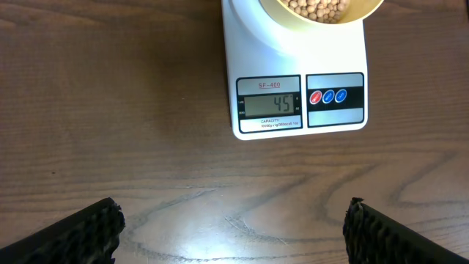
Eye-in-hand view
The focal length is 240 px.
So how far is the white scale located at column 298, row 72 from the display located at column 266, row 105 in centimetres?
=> Around 4.8 cm
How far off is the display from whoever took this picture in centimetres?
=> Around 24.1 cm
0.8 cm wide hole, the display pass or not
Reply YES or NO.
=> NO
